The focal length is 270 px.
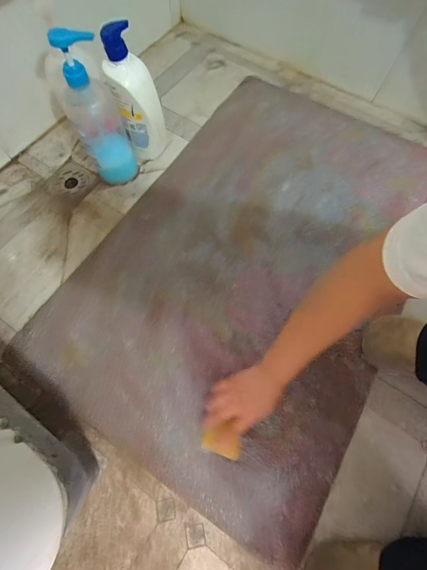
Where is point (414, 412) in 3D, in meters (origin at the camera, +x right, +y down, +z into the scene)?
(0.336, 0.213, 0.446)

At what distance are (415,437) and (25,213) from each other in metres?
0.85

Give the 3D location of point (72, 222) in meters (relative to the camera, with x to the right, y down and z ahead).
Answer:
(-0.307, -0.135, 0.578)

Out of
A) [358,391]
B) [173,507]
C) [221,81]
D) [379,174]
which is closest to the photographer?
[173,507]

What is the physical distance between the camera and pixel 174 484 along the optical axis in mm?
407

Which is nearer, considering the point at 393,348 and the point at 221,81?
the point at 393,348

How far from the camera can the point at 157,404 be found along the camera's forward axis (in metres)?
0.44

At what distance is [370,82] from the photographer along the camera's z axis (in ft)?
2.29

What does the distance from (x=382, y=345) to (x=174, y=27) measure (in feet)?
3.47

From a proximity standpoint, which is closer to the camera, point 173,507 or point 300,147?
point 173,507

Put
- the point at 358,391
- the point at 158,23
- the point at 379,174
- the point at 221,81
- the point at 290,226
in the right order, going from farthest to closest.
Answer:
1. the point at 158,23
2. the point at 221,81
3. the point at 379,174
4. the point at 290,226
5. the point at 358,391

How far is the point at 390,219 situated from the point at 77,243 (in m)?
0.67

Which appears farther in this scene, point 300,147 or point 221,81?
point 221,81

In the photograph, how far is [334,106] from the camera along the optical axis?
27.91 inches

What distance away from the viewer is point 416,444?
1.404 ft

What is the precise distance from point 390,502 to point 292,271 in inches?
15.48

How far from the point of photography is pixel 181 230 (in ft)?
1.83

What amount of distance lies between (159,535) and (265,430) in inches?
8.31

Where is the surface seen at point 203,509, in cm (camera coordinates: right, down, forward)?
(-1.5, 33.4, 39.7)

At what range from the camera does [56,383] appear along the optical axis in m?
0.46

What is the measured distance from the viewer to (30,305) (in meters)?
0.51

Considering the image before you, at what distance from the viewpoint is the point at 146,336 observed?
1.586 ft

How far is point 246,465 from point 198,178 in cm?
56.3
